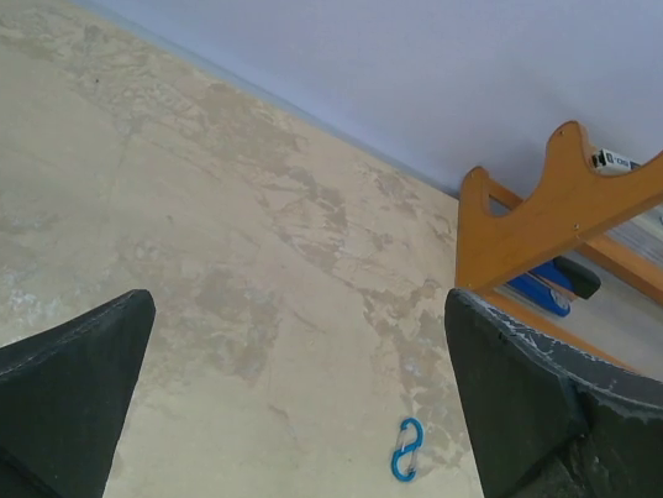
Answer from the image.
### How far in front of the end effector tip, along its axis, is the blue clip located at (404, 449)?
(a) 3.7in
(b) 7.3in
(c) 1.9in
(c) 1.9in

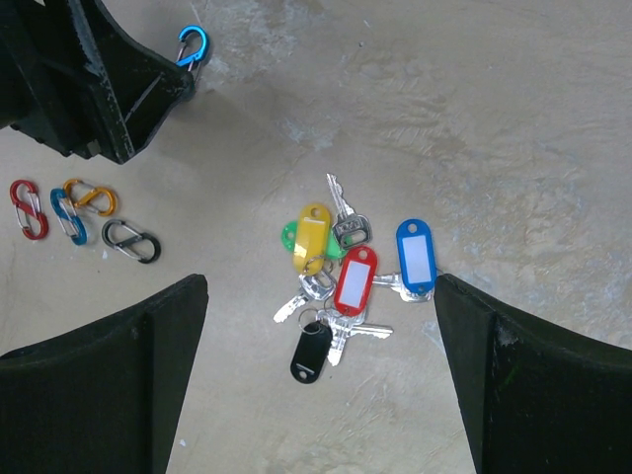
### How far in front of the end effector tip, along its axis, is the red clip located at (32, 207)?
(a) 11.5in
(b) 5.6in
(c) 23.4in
(b) 5.6in

